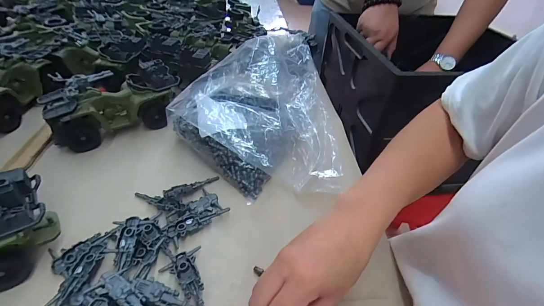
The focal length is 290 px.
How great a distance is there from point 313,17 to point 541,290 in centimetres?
113.0

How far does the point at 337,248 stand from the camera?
0.24 m

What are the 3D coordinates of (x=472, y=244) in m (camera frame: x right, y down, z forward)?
(0.143, 0.065, 0.205)

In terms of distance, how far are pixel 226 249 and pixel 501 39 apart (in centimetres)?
89.2

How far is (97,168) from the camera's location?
484 mm

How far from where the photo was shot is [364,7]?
71.1cm

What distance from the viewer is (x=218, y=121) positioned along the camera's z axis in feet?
1.32

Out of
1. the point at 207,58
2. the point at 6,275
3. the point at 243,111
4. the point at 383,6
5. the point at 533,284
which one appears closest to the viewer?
the point at 533,284

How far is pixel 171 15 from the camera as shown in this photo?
2.460 ft

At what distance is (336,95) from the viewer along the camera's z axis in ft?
2.63

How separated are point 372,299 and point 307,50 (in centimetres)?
37.3

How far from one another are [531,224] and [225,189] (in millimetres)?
322

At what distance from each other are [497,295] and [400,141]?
0.622 feet

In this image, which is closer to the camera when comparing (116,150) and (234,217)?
(234,217)

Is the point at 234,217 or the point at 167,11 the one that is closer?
the point at 234,217

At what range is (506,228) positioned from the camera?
19.0cm

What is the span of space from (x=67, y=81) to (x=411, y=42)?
94.2cm

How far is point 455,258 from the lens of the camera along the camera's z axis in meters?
0.22

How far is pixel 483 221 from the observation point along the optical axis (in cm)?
20.3

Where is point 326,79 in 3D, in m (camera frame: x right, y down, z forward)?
(0.176, -0.237, 0.933)

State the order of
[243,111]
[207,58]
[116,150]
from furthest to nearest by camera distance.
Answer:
[207,58] → [116,150] → [243,111]

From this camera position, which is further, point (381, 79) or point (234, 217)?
point (381, 79)

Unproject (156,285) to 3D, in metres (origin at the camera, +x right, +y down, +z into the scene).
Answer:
(-0.116, 0.134, 0.290)
